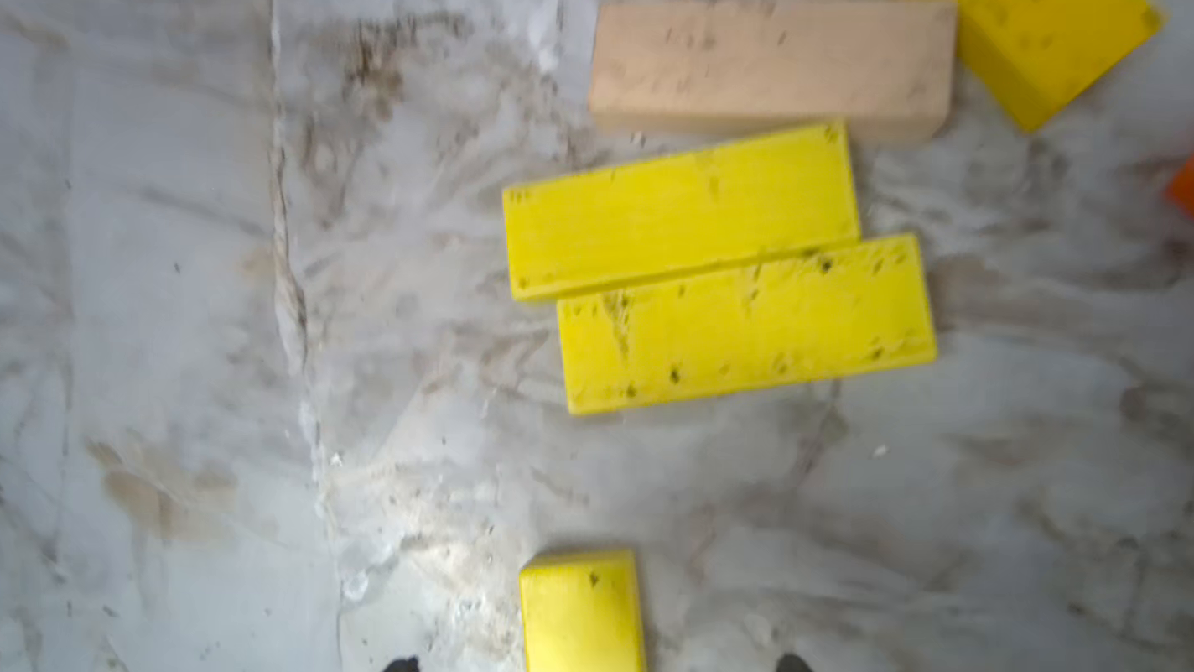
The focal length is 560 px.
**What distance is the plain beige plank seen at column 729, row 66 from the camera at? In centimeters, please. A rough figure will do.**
Around 15 cm.

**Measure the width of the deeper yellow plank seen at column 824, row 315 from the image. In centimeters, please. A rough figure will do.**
Around 3 cm.

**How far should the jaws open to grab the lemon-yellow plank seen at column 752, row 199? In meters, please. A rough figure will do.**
Around 0.03 m.

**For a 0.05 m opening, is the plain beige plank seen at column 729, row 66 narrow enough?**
Yes.

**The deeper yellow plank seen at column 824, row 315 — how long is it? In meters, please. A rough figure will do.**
Around 0.09 m.

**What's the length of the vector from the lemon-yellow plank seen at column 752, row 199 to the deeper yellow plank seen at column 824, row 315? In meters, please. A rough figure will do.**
Around 0.03 m.

